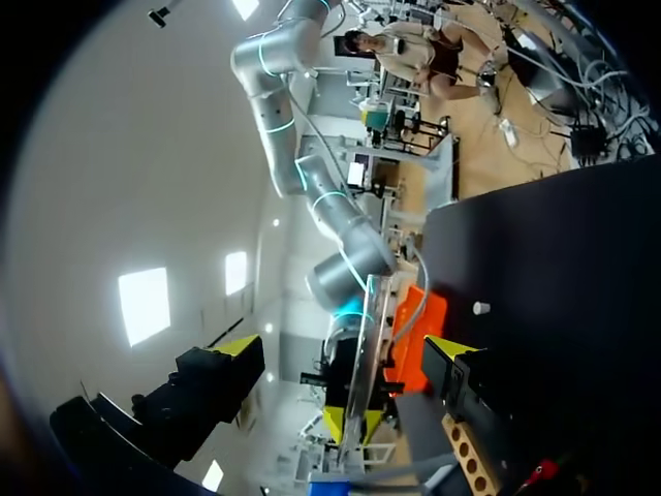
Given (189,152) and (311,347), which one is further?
(311,347)

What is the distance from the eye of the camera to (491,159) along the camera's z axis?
126.6cm

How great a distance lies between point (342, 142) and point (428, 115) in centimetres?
188.0

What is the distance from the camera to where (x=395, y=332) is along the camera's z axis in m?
0.61

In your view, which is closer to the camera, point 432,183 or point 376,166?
point 432,183

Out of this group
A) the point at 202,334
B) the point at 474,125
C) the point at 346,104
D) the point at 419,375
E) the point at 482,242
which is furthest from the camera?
the point at 346,104

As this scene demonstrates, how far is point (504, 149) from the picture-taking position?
1.07 m

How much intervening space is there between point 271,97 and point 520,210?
21.43 inches

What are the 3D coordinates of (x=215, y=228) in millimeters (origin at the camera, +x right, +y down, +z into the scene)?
(-1593, -380, 2432)

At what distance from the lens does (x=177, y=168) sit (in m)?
1.50

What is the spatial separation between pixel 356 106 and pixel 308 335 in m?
6.23

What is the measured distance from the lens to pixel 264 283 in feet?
13.94

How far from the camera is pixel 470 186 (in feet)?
5.33

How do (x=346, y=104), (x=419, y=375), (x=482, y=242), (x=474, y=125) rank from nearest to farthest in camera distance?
(x=482, y=242) → (x=419, y=375) → (x=474, y=125) → (x=346, y=104)

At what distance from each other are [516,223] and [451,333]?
0.28 meters

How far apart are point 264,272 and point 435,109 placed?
4.15 meters

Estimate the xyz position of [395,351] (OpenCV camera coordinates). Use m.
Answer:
(0.164, 0.285, 0.617)

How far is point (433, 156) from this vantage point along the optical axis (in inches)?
87.70

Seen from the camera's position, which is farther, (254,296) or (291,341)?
(291,341)

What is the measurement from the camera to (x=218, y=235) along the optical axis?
2524 millimetres

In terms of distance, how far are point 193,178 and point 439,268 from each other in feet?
7.74

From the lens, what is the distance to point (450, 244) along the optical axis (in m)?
0.50

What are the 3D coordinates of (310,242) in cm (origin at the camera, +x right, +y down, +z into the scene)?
(-75.4, -40.3, 529.9)
